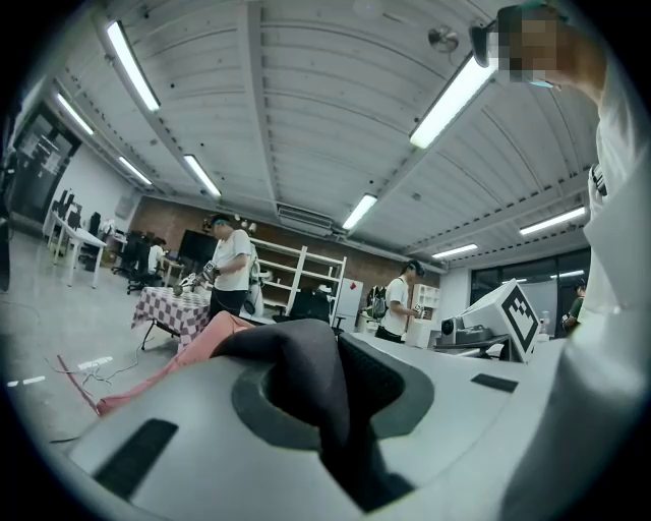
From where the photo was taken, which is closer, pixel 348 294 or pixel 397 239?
pixel 348 294

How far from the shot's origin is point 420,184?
6.729 ft

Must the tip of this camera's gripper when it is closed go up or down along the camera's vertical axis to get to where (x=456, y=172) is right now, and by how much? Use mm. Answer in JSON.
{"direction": "up", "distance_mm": 1220}

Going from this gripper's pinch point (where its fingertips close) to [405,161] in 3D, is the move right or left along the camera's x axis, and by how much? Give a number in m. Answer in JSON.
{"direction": "right", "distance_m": 1.012}

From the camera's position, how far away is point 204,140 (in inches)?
70.52

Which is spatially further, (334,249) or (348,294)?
(334,249)

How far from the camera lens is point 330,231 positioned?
153.30 inches

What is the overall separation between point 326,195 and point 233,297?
247.3cm

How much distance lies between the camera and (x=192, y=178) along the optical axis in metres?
2.598

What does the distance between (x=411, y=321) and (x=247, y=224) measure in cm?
549.6

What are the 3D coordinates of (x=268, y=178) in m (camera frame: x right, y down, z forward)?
(-1.060, -1.401, 2.422)

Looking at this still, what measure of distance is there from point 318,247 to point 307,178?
6.824 feet

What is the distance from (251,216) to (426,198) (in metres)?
4.250

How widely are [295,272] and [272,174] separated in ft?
6.900

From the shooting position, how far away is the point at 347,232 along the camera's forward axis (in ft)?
13.317

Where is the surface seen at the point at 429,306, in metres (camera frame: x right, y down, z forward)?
(3.271, 1.564, 4.379)

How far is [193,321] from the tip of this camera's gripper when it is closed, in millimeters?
1610

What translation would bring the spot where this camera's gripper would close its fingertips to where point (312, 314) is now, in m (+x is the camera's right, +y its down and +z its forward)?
(-0.332, 1.089, 2.906)

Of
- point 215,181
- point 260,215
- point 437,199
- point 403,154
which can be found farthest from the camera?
point 260,215

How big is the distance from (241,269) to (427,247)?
13.746 ft

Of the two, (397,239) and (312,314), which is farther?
(397,239)

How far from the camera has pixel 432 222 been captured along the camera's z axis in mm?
2899

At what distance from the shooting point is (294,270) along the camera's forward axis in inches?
136.76

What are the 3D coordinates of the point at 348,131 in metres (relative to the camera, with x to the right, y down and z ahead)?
(0.234, -1.522, 1.538)

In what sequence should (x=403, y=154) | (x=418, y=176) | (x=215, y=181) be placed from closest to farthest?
(x=403, y=154), (x=418, y=176), (x=215, y=181)

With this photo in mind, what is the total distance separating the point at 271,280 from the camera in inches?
137.72

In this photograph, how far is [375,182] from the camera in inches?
90.76
